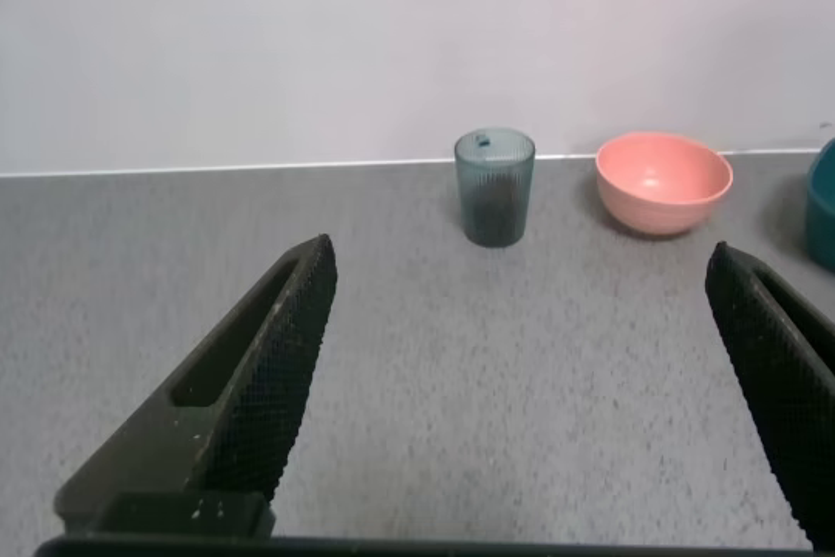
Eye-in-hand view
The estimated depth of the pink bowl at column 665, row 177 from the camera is 60.8 cm.
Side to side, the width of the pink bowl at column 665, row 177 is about 14.1 cm.
